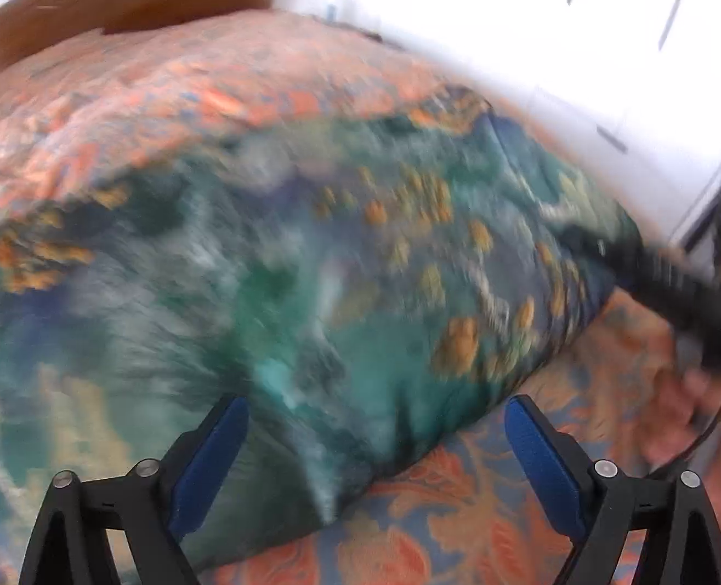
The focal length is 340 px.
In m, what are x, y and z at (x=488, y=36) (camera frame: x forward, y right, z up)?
(1.162, 0.577, 1.209)

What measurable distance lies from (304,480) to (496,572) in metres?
0.097

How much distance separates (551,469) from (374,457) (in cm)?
8.4

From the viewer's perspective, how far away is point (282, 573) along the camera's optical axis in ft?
0.321

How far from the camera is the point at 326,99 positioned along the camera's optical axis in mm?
390

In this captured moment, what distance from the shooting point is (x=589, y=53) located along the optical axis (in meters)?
0.828

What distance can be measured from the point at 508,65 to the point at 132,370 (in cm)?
167.5

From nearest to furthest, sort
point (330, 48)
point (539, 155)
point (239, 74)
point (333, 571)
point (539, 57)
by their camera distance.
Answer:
1. point (333, 571)
2. point (539, 155)
3. point (239, 74)
4. point (330, 48)
5. point (539, 57)

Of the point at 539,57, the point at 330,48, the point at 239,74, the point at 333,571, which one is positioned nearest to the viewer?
the point at 333,571

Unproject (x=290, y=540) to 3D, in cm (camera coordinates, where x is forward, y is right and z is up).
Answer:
(10.9, -3.0, -10.1)

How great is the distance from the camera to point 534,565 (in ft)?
0.332

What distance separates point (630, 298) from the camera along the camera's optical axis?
223mm

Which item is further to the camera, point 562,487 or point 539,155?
point 539,155

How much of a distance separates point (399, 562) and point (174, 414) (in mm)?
117

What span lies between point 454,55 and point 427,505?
1.867 metres

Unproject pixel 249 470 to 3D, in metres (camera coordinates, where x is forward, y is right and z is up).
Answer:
(0.121, -0.047, -0.073)

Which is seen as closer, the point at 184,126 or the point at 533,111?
the point at 184,126

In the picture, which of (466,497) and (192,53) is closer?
(466,497)

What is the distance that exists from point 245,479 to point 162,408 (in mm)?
51

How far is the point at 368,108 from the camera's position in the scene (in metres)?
0.382

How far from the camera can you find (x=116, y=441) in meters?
0.114

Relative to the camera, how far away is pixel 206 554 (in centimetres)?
9.6

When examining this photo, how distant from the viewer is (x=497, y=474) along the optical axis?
133 mm
